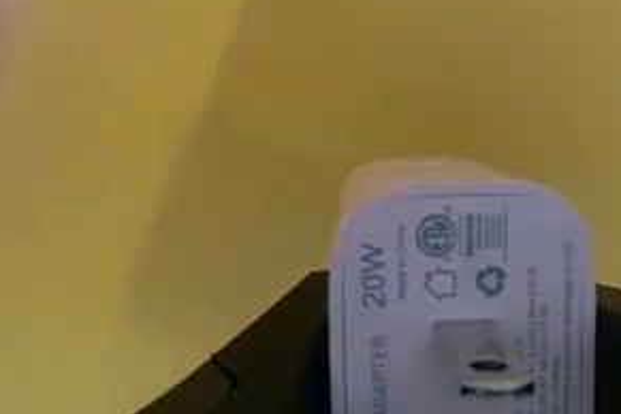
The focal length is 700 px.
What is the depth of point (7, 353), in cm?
14.1
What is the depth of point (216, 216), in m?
0.131
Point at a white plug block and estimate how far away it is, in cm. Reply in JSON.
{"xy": [462, 265], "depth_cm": 7.5}
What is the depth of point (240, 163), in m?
0.128
